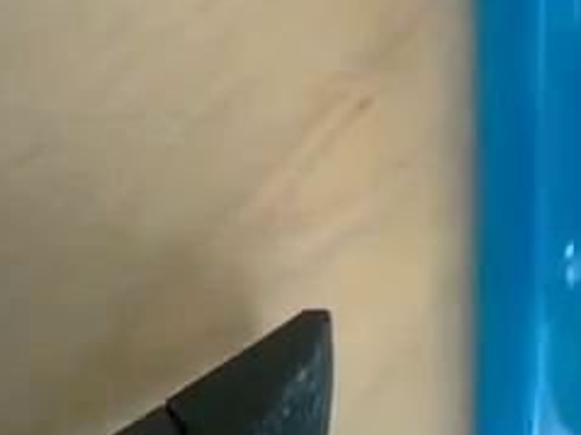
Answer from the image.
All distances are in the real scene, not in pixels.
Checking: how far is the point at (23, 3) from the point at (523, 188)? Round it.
Estimated: 0.09 meters.
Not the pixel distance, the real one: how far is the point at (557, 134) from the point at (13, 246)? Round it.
Roughly 0.10 meters.
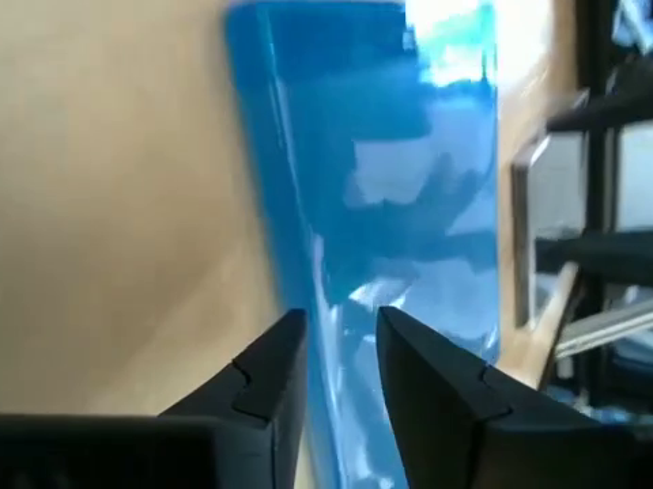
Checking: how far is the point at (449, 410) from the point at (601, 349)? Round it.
Estimated: 0.62 meters.
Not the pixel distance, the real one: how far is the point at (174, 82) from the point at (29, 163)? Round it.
Roughly 0.03 meters.
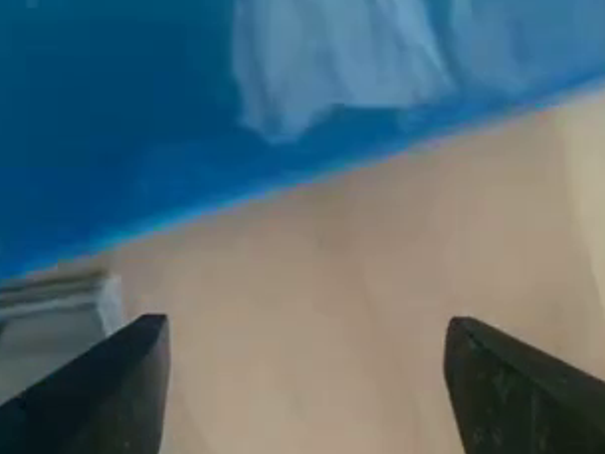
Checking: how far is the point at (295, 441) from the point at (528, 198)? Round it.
Estimated: 0.07 meters.
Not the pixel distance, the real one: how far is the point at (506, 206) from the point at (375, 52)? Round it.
Roughly 0.05 meters.
